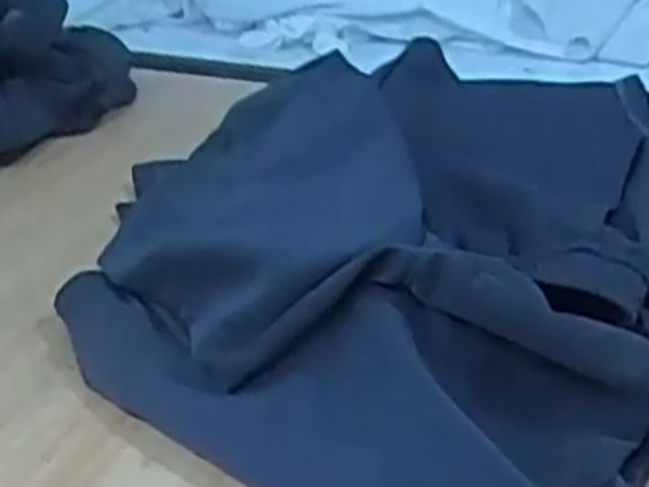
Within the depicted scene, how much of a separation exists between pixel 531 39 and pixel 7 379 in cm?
81.6

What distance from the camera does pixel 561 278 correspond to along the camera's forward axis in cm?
51.4

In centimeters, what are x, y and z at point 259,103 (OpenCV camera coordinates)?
(-4.8, -10.3, 71.1)

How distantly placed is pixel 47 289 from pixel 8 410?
0.424ft

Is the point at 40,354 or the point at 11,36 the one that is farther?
the point at 11,36

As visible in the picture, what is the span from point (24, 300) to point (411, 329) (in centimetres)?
29.4

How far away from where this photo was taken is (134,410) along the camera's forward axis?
0.540 m

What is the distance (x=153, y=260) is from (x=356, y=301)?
14.9cm

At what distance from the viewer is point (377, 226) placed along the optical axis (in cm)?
53.4

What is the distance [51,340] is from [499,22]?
772mm

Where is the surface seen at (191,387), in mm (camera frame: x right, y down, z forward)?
(-72, 78, 521)

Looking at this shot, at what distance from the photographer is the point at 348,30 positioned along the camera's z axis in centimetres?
118.8

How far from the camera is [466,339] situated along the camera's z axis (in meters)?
0.498

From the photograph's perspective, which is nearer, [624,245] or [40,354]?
[624,245]

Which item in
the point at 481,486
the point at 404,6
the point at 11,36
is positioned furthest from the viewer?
the point at 404,6

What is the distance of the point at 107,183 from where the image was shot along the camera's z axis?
827 mm

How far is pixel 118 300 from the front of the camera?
1.950ft

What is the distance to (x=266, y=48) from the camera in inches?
45.06

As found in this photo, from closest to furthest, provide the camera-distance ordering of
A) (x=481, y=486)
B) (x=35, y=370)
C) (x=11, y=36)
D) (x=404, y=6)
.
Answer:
(x=481, y=486), (x=35, y=370), (x=11, y=36), (x=404, y=6)

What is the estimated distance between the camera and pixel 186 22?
4.149 ft

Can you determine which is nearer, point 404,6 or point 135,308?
point 135,308

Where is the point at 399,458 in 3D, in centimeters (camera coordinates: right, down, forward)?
(3.6, 10.5, 48.3)

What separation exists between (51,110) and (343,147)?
385 millimetres
